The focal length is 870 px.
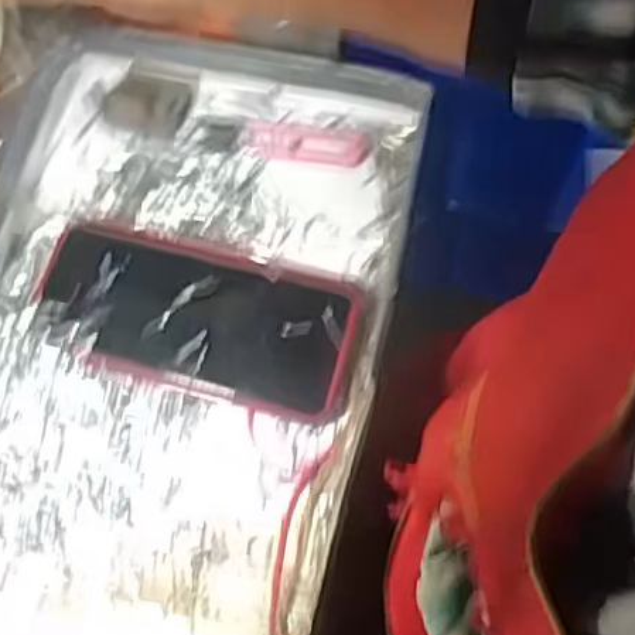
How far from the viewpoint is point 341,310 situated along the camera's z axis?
0.43m

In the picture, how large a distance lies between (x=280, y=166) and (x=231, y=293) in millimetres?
89

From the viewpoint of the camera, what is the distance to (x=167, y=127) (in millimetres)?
491

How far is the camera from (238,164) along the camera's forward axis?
0.49 meters

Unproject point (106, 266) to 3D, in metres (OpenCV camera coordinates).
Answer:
(-0.107, -0.025, 0.444)

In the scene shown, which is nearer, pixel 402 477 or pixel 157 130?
pixel 402 477

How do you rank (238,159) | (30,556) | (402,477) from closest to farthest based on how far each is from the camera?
(402,477) < (30,556) < (238,159)

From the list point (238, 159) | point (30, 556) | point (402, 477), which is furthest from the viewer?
point (238, 159)

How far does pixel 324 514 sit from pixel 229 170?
0.20 metres

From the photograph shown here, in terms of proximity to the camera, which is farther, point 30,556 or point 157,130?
point 157,130

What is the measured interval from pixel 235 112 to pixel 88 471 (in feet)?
0.72

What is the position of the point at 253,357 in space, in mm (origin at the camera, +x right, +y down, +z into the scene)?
(-32, 20, 430)

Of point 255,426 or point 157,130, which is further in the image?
point 157,130

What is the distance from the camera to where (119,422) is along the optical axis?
0.43 meters

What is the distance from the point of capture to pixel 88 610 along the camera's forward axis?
399mm

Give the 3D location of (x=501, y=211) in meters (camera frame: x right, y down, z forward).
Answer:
(0.203, -0.116, 0.963)

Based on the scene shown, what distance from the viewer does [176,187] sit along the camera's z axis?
486 mm

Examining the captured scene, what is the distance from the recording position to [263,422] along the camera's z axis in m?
0.43

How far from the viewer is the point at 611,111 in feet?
1.23

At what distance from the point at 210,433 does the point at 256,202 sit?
132 millimetres

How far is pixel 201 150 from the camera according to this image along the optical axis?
0.49m

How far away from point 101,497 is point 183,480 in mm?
40

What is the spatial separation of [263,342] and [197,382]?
0.04m
